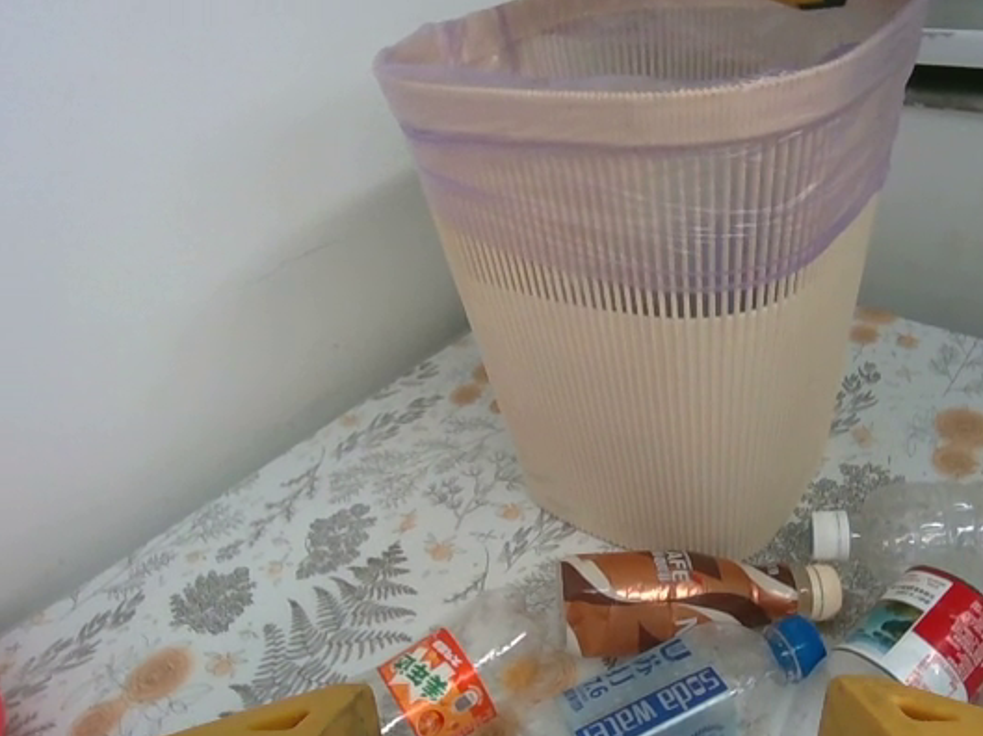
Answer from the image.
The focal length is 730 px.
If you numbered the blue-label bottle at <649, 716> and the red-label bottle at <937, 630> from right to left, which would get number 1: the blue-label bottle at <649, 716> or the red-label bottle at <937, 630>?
The red-label bottle
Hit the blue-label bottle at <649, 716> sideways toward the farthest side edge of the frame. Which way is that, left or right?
Left
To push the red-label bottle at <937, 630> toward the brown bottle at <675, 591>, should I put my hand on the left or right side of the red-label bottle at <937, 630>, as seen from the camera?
Right
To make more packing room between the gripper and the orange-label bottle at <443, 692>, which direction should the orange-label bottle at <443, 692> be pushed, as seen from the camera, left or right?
Left
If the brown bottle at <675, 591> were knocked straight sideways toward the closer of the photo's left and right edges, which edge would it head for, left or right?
Right
